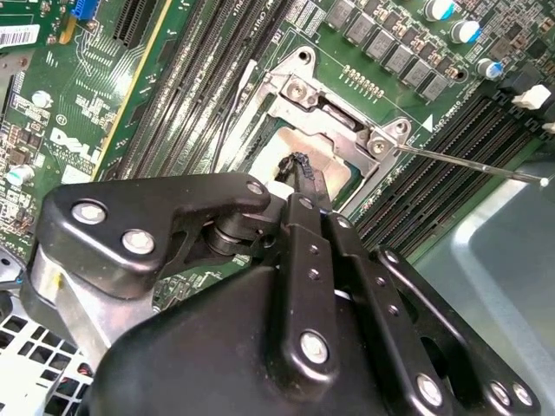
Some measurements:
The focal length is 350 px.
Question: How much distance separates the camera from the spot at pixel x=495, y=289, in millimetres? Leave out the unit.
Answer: 155

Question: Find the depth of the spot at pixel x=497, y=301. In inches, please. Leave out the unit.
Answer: 6.0

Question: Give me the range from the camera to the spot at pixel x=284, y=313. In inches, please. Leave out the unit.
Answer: 2.7

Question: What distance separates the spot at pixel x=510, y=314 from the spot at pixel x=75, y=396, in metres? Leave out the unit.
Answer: 0.265

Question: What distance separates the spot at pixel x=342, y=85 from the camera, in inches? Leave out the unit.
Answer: 6.1

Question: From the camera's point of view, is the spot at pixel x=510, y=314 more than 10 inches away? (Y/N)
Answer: N.

